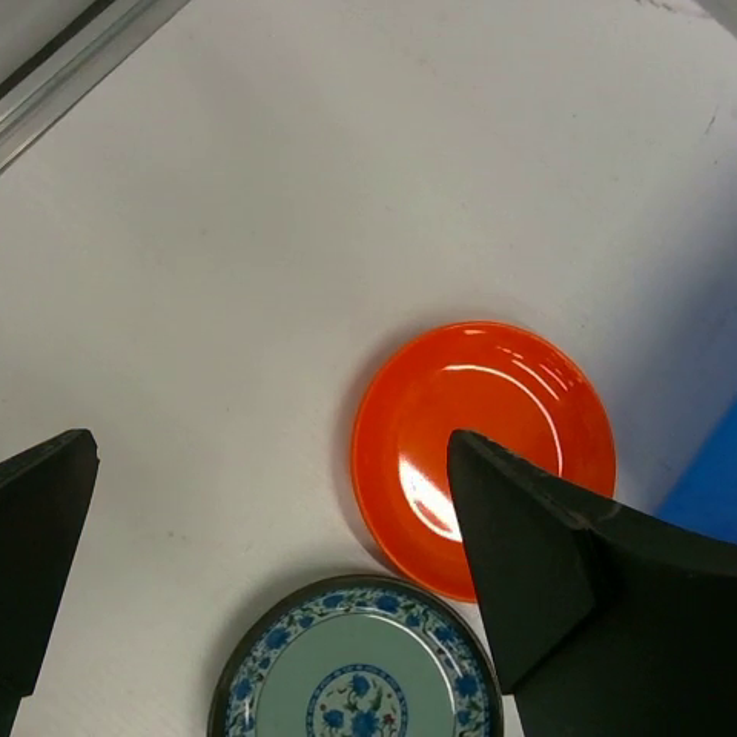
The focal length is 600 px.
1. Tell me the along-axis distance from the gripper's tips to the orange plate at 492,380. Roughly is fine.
0.13 m
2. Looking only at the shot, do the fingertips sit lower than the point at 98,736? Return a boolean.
false
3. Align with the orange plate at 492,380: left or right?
right
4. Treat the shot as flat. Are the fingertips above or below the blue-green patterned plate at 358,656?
above
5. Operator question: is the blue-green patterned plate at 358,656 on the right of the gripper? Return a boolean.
true
